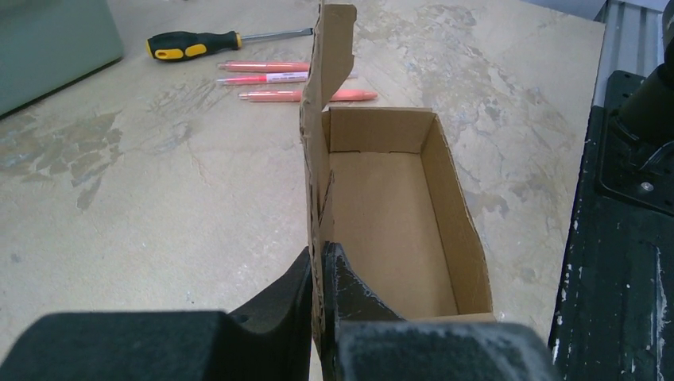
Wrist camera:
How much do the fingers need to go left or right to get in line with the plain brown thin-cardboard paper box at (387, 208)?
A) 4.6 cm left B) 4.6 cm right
B) 4.6 cm right
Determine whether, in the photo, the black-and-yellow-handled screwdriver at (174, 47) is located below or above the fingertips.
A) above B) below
A) above
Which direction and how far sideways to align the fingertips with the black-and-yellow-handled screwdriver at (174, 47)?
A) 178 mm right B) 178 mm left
B) 178 mm left
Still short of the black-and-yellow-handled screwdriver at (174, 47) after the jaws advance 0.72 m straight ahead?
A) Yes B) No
B) No
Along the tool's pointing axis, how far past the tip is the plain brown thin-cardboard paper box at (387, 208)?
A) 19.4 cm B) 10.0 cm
B) 10.0 cm
